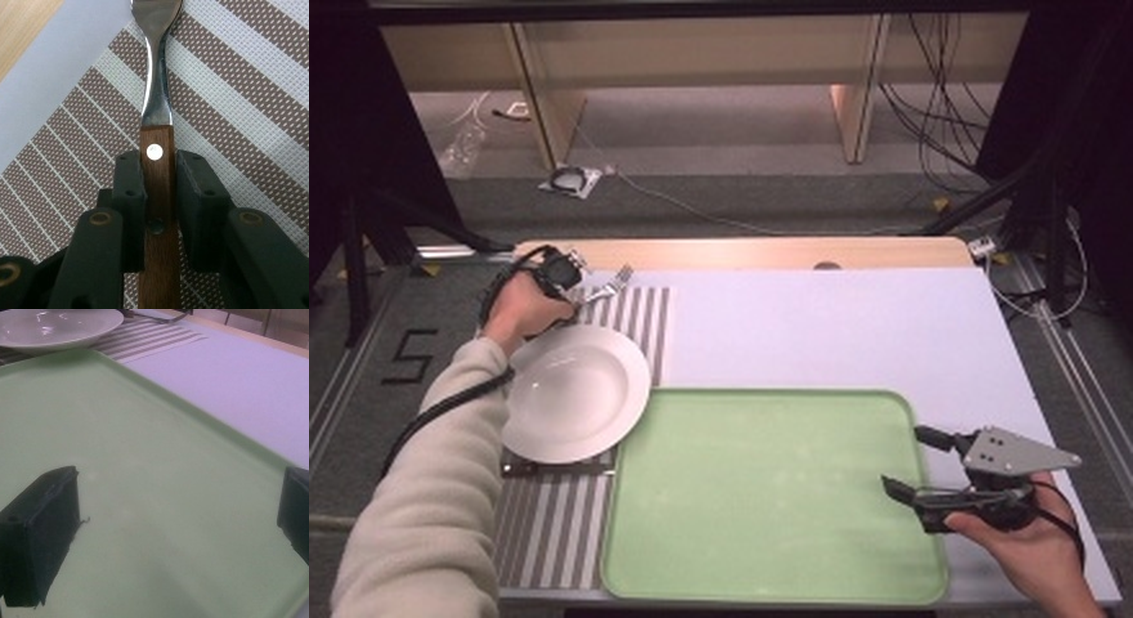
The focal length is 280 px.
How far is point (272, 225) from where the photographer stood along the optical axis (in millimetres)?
68

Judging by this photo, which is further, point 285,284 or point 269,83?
point 269,83

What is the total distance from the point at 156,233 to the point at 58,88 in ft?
0.297

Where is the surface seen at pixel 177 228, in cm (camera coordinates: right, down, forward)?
(0.7, 2.4, 9.2)

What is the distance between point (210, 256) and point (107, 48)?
0.103 meters

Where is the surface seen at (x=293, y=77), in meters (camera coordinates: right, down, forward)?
(0.054, -0.030, 0.113)

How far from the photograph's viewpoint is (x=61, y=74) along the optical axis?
0.454ft

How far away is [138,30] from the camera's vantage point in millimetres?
129

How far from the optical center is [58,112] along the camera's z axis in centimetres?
13.7

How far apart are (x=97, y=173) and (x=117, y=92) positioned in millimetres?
39

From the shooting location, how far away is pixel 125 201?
0.242 ft

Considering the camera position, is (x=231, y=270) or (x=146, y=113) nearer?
(x=231, y=270)

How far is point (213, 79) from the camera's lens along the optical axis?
12.0 centimetres

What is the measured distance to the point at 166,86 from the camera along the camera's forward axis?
11.8 centimetres

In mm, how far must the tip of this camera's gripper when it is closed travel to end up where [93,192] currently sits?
36

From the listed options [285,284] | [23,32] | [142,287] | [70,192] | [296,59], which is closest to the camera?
[285,284]

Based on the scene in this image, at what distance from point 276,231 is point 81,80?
0.355ft

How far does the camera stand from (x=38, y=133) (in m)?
0.140

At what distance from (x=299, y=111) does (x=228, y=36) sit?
4.2cm

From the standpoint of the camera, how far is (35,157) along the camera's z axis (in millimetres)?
139

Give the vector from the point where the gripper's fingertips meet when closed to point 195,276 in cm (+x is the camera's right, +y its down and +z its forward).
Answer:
(1.5, 4.2, 0.2)

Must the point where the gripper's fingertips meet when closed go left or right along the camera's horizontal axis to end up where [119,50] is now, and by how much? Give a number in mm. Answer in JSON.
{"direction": "left", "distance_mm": 18}

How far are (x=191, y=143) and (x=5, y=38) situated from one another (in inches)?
5.63

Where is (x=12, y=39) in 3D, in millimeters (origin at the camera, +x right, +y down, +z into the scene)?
(-91, -74, 173)

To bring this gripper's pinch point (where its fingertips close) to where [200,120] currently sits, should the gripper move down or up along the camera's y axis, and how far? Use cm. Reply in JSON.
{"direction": "up", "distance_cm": 2.2}

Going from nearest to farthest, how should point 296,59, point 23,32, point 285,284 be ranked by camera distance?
point 285,284, point 296,59, point 23,32

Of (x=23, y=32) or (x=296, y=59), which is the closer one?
(x=296, y=59)
